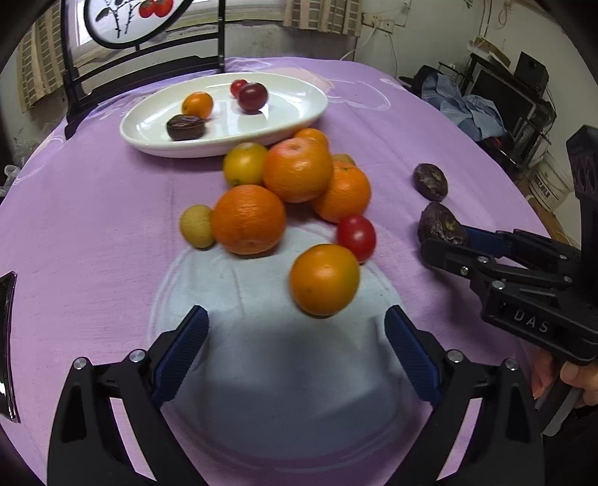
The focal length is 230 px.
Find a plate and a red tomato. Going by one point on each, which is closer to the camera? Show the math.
Plate: pixel (295, 103), depth ≈ 26.9 cm
Red tomato: pixel (355, 233), depth ≈ 13.6 cm
Depths: 13.6 < 26.9
Closer: red tomato
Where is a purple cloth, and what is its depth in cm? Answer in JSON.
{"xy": [119, 243], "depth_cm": 13.8}
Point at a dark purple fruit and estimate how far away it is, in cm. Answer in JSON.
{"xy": [428, 178], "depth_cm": 19.3}
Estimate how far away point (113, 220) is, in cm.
14.8
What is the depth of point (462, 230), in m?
0.141
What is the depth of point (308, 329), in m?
0.123
